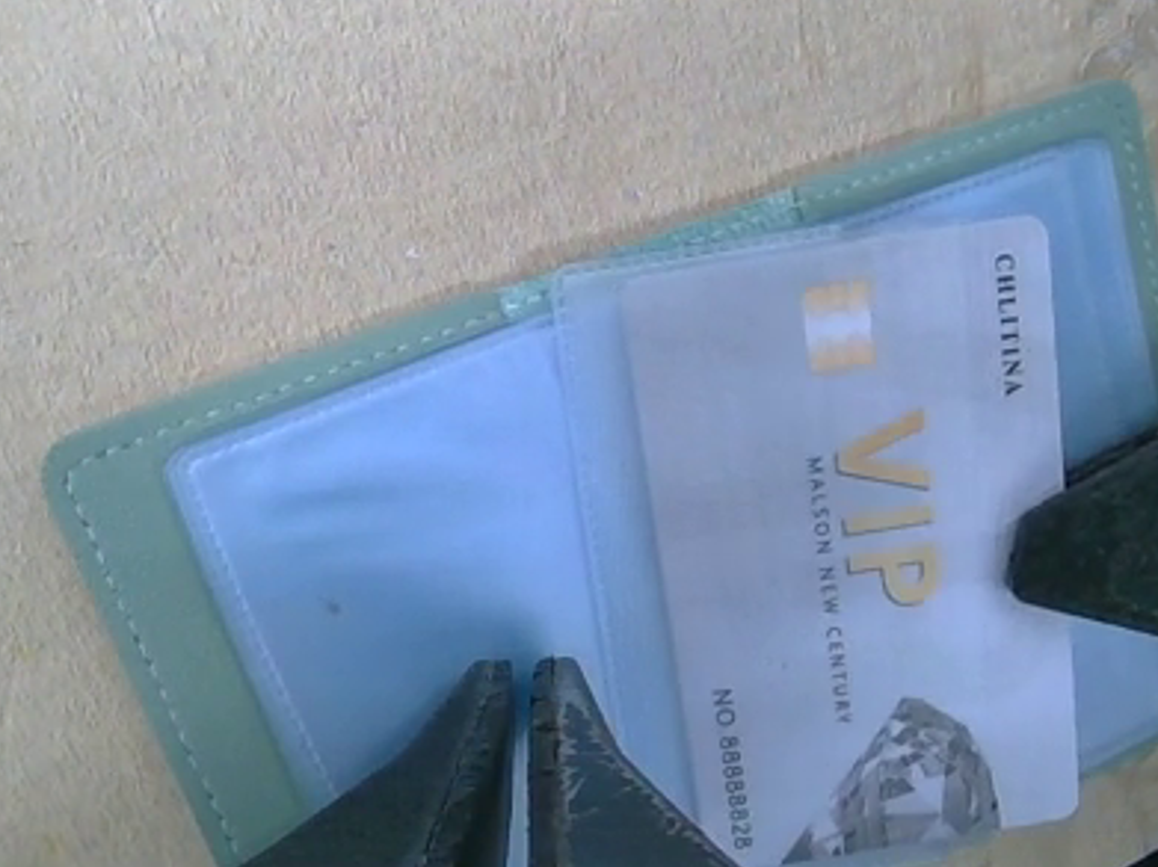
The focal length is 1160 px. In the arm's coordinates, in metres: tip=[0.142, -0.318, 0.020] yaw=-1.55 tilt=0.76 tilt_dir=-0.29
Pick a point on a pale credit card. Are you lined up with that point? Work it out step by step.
Pale credit card: at (848, 395)
Spot straight below the gripper: (506, 670)
Gap right in the image ≈ 0.042 m
Gap up in the image ≈ 0.037 m
Image right, in the arm's axes = (cos(yaw), sin(yaw)) = (cos(-1.55), sin(-1.55)) = (0.021, -1.000)
Image up, in the arm's axes = (-sin(yaw), cos(yaw)) = (1.000, 0.021)
Move = gap right · image right + gap up · image up = 0.042 · (0.021, -1.000) + 0.037 · (1.000, 0.021) = (0.038, -0.041) m
New position = tip + move = (0.142, -0.318) + (0.038, -0.041) = (0.180, -0.359) m
Length of the move = √(0.038² + (-0.041)²) = 0.056 m
Lined up (within 0.02 m)? 0.056 ≥ 0.02, so no
